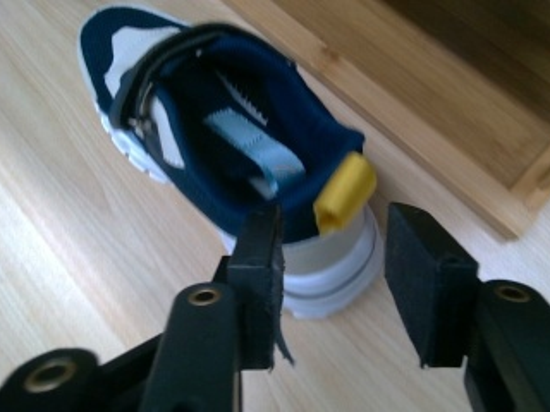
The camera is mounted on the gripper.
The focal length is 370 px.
Estimate the camera's range to the point at (143, 268). -> About 22.4cm
Point to the sneaker, then give the depth in centimeters. -> (198, 110), 15.1cm
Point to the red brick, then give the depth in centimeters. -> Not in this picture
